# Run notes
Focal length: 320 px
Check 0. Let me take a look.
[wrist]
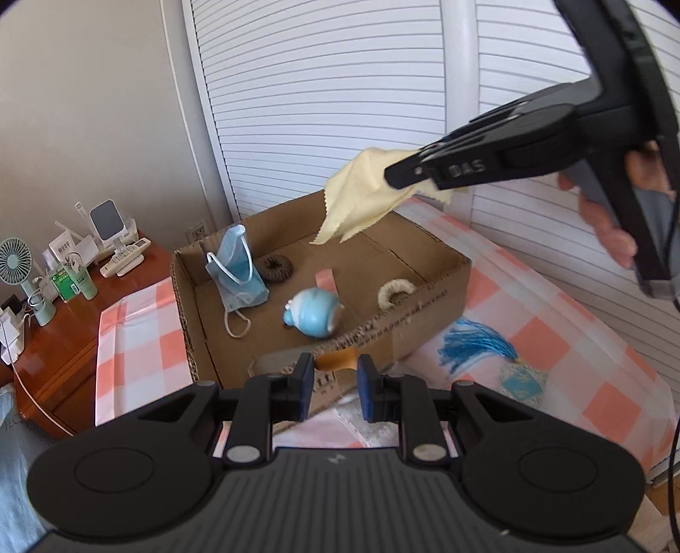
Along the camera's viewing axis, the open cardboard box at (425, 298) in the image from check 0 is 24.8 centimeters out.
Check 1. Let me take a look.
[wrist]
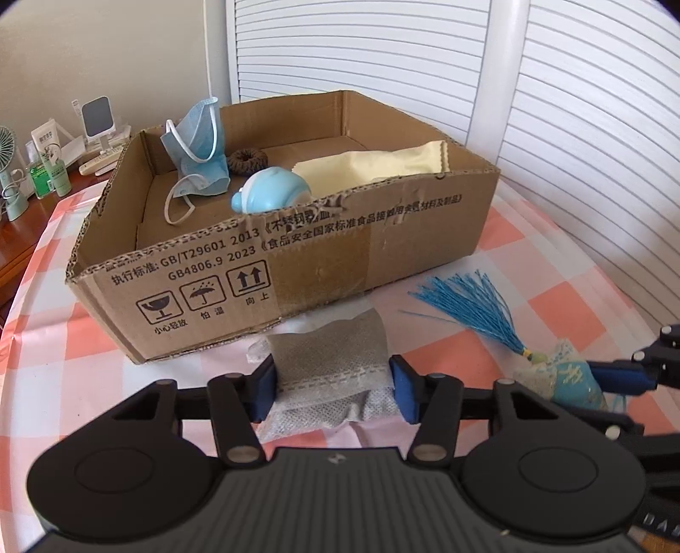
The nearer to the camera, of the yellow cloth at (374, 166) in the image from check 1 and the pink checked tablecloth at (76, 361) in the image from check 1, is the pink checked tablecloth.
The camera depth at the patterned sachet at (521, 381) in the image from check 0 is 23.2 centimeters.
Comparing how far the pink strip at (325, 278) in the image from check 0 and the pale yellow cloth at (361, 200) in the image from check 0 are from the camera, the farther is the pink strip.
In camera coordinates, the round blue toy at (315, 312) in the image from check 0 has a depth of 27.7 centimeters.
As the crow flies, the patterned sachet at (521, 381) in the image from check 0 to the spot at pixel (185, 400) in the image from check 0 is 25.9 centimeters.
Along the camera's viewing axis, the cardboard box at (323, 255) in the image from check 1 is 16.0 centimeters out.
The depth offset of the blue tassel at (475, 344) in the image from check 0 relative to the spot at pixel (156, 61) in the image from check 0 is -33.6 centimeters.
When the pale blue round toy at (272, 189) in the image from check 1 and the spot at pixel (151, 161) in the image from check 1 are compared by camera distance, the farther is the spot at pixel (151, 161) in the image from check 1.
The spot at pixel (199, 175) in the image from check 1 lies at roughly 23.9 centimeters from the camera.
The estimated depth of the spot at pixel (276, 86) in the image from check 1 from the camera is 66.1 centimeters.
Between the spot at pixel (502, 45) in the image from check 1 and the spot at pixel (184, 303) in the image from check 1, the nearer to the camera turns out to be the spot at pixel (184, 303) in the image from check 1.
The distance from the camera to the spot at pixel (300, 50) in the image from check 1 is 54.2 centimeters.
